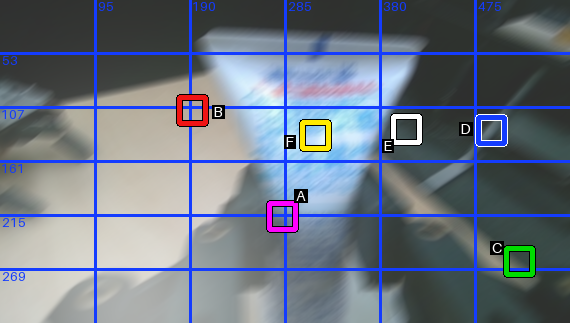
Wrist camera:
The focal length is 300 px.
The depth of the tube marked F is 3.2 in.
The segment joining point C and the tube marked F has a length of 63.8 in.
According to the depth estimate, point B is 20.3 in from the camera.
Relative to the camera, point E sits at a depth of 72.7 in.
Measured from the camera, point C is 50.2 in away.
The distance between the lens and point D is 57.6 in.
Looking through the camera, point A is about 3.3 in away.
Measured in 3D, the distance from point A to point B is 18.6 in.
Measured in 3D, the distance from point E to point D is 18.5 in.
